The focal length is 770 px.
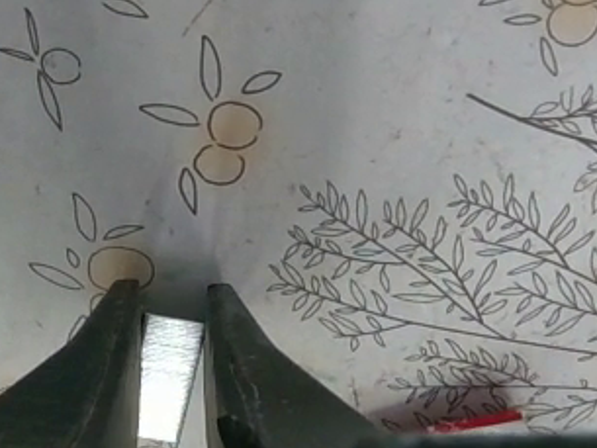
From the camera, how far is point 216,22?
125mm

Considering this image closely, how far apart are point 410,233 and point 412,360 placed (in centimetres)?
3.0

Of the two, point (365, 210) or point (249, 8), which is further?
point (365, 210)

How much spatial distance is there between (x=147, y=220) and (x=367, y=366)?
2.22 inches

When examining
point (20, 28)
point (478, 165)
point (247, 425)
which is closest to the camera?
point (247, 425)

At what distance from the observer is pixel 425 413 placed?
17.2 cm

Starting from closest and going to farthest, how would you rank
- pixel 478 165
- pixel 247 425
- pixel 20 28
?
pixel 247 425 → pixel 20 28 → pixel 478 165

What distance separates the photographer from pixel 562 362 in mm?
169

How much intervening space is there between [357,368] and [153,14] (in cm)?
8.4

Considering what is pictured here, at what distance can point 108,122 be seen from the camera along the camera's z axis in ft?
0.429

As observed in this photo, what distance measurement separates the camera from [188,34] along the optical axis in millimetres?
125

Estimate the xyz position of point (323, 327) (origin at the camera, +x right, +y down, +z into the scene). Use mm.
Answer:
(5, 21, 158)

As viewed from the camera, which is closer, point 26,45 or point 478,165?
point 26,45

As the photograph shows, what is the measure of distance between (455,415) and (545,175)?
0.190 ft

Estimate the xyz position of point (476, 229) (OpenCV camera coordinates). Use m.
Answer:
(0.033, 0.001, 0.150)

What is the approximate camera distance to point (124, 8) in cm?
12.2

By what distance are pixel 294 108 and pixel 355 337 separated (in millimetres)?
51

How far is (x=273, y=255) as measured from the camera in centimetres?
14.8

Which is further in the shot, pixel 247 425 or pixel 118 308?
pixel 118 308

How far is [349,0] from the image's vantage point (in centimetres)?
12.6

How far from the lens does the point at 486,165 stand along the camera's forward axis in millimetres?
144

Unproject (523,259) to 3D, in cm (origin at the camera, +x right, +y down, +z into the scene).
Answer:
(4.2, 0.7, 15.5)

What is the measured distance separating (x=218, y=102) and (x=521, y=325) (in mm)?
78
